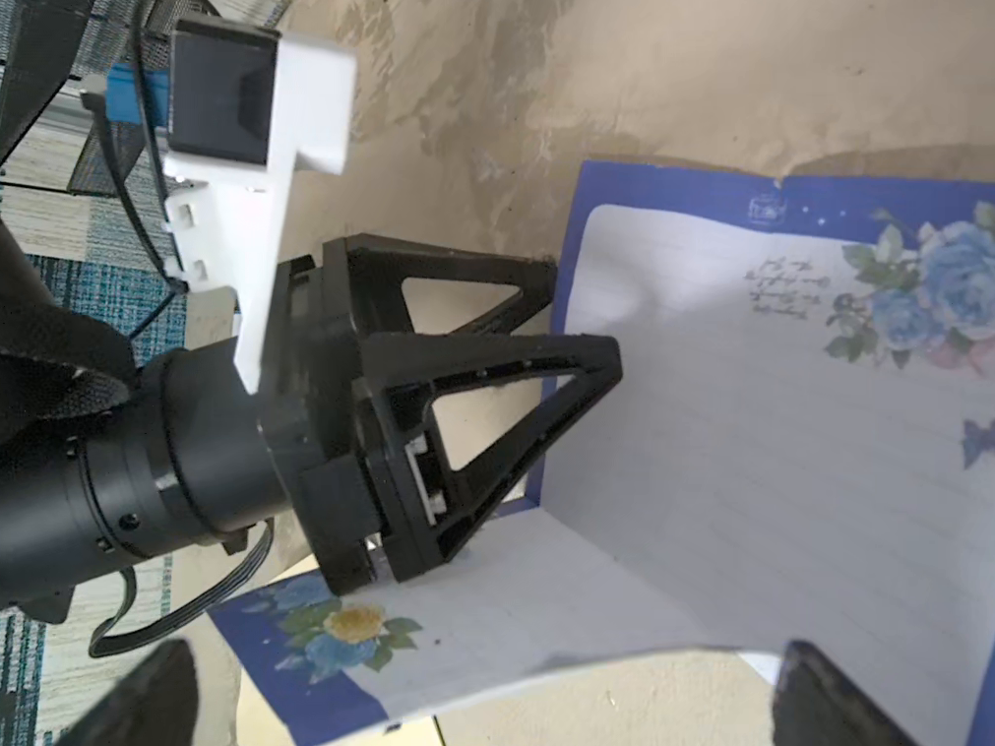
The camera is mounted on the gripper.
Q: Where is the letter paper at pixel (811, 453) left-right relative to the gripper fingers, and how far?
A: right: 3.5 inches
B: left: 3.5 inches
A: A
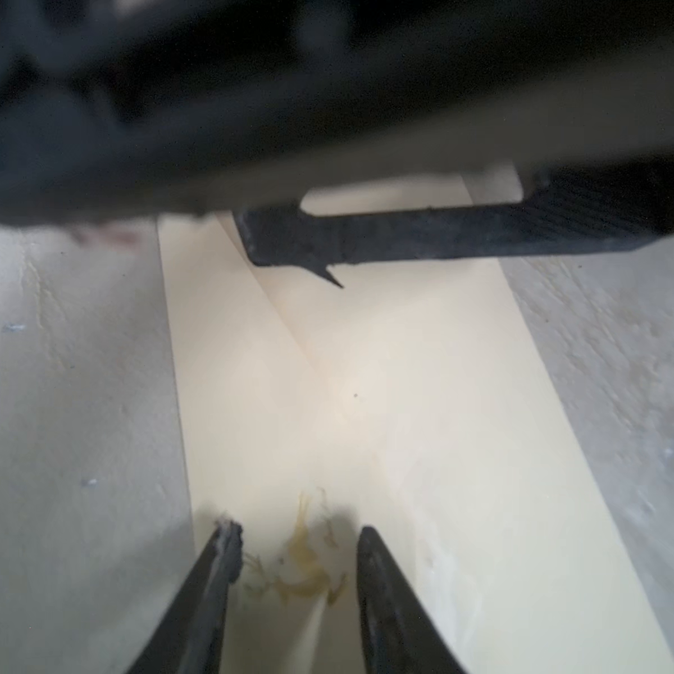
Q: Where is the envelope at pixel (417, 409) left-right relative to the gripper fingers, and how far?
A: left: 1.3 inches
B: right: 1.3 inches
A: B
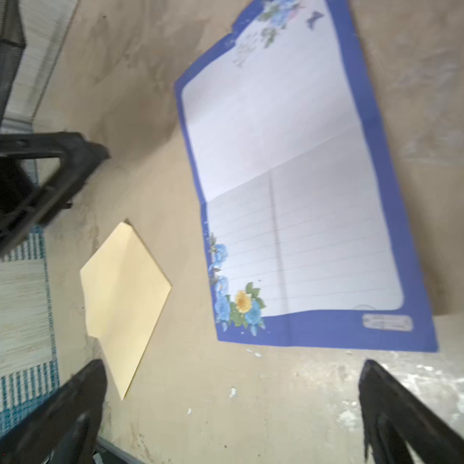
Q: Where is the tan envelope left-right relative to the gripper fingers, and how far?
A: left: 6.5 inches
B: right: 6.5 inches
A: A
